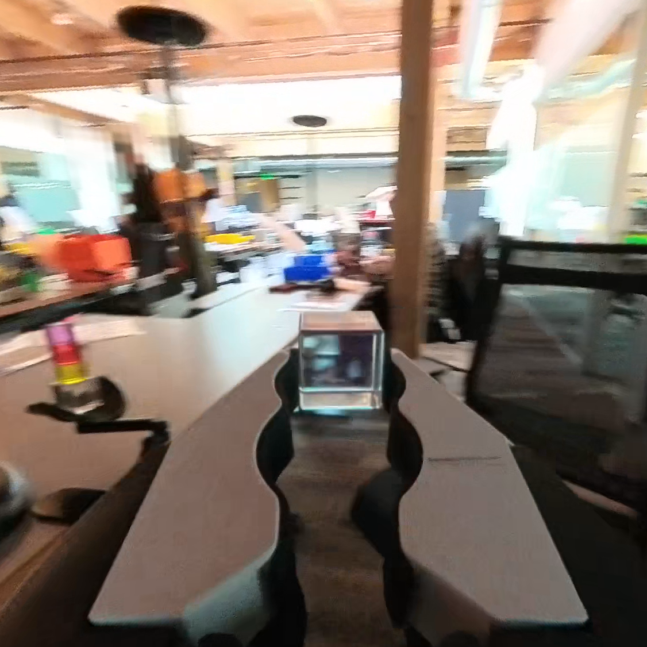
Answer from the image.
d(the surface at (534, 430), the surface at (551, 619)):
115 cm
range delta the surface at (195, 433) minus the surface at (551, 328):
-99 cm
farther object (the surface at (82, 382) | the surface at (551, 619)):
the surface at (82, 382)
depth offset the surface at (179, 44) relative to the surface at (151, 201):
-120 cm
